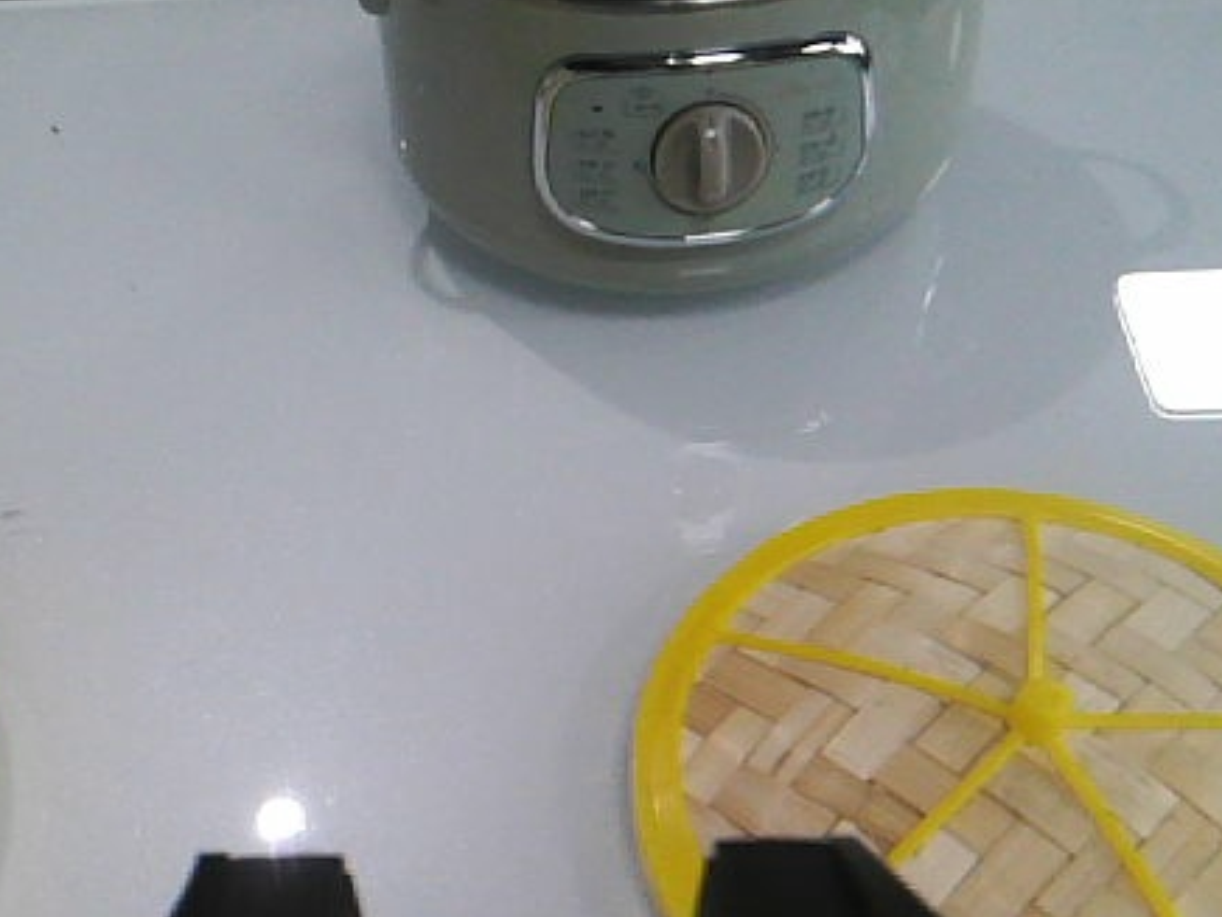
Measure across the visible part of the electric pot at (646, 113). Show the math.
Real size ≈ 22.2 cm
Edge pixels: (393, 112), (959, 112)
Apparent size = 959 − 393 = 566 px
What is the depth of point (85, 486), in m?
0.530
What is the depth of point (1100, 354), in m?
0.533
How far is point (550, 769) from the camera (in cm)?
43.5
